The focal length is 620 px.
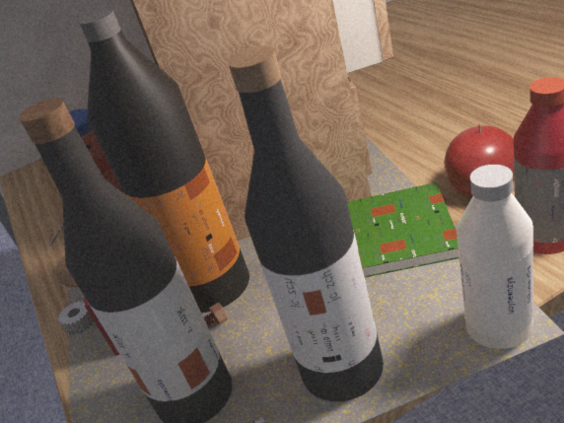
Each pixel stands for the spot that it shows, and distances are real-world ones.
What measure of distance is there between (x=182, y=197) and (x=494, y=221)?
0.923 ft

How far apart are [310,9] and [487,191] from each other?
0.280 metres

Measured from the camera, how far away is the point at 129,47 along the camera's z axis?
1.755ft

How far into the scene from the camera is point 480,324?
0.523 meters

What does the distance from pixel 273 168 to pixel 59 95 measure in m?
0.781

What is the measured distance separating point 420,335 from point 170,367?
229 mm

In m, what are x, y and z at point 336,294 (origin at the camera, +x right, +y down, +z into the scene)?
(0.041, 0.062, 0.458)

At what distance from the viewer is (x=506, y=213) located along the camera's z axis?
0.461 m

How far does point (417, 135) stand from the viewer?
848mm

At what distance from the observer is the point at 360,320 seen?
0.487 m

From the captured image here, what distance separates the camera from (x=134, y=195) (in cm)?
58.2

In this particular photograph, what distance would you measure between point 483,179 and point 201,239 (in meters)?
0.281

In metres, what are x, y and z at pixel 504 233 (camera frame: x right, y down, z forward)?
(0.167, 0.016, 0.463)

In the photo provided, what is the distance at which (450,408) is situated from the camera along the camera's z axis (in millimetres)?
1485

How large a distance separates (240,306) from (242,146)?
0.578ft

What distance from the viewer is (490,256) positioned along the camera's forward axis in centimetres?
47.1

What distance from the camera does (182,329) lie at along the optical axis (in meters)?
0.493

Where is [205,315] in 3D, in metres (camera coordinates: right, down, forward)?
(-0.082, 0.112, 0.659)
